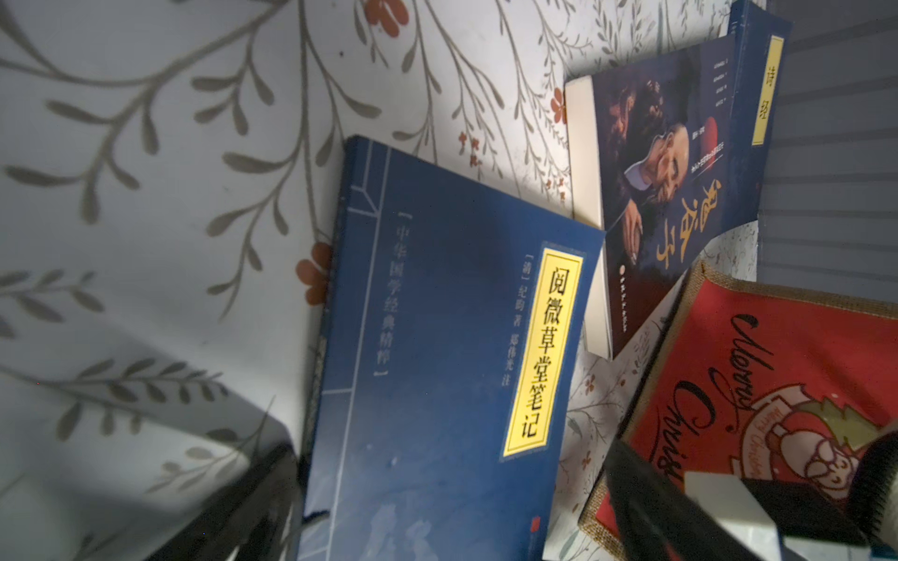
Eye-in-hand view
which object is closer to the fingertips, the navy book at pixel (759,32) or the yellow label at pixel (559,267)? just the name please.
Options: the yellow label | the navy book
the yellow label
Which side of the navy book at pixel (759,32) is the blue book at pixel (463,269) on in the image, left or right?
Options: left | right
left
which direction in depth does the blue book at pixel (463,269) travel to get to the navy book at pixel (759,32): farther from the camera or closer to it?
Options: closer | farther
farther
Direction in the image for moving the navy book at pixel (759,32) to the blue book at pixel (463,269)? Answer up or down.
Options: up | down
down
